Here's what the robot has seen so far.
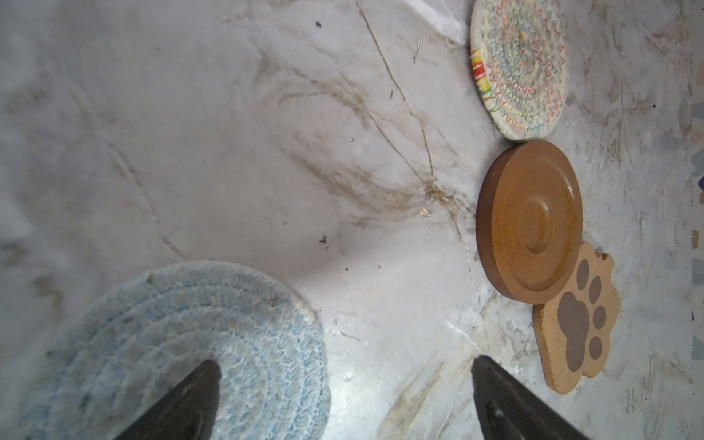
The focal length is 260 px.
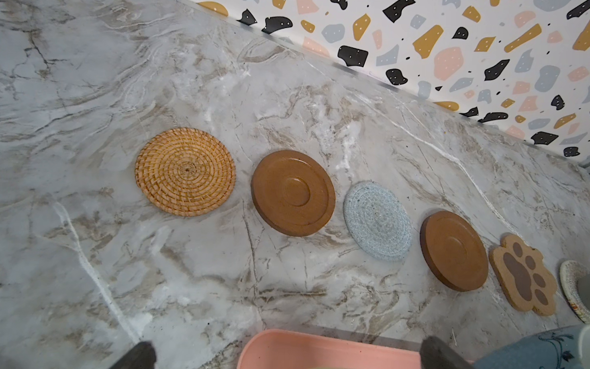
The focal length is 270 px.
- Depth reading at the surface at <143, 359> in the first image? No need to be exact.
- 3 in
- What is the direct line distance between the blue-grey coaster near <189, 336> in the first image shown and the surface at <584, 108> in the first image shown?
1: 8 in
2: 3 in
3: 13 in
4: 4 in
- 3
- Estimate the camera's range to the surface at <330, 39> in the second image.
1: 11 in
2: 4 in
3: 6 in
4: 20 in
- 4
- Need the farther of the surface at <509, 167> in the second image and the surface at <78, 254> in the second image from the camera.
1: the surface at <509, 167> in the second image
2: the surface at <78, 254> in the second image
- 1
